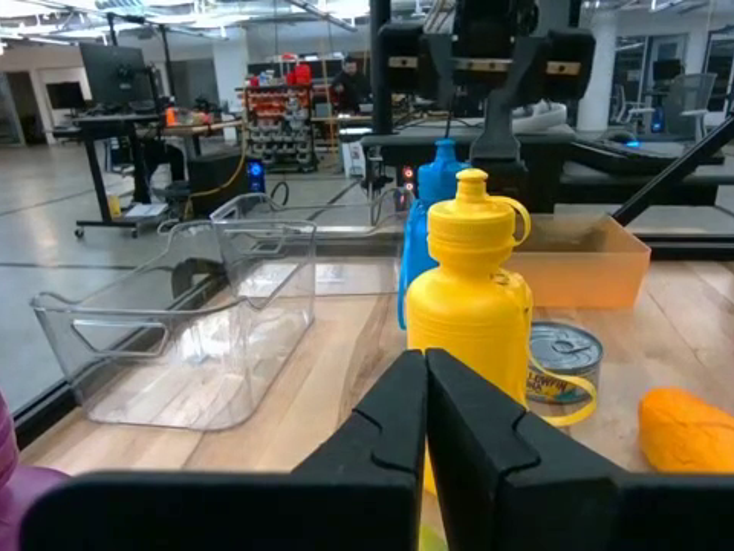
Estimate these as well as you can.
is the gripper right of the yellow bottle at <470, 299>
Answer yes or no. No
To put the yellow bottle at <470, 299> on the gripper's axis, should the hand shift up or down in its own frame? Down
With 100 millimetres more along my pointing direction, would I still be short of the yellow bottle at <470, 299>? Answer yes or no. Yes
